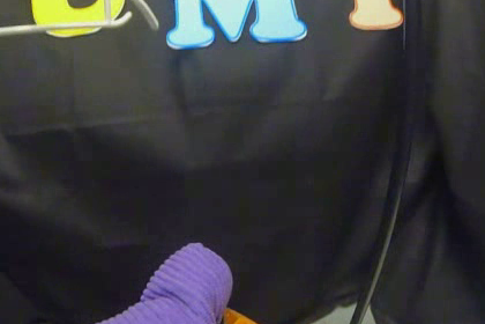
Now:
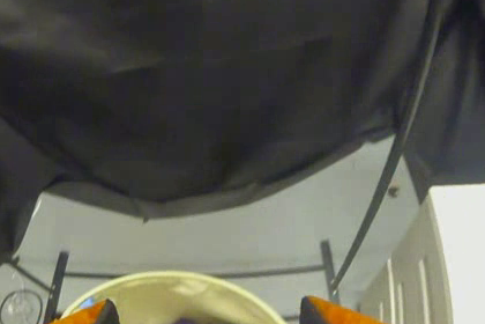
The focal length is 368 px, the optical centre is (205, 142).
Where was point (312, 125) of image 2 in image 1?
[285, 298]
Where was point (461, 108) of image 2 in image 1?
[429, 273]
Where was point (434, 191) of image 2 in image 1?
out of view
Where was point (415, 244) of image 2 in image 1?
out of view
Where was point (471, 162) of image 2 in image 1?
[438, 318]
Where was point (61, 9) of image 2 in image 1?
[58, 178]
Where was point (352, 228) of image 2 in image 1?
out of view
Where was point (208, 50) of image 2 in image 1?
[190, 232]
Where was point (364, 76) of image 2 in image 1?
[336, 252]
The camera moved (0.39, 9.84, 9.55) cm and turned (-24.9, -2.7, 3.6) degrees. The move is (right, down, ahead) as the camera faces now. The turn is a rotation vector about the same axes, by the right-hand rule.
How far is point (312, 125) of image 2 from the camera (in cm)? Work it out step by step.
Same point in image 1: (285, 298)
Lens distortion: too large to triangulate
Depth: about 99.9 cm
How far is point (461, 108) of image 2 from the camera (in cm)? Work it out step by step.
Same point in image 1: (429, 273)
Lens distortion: too large to triangulate
Depth: about 85.4 cm
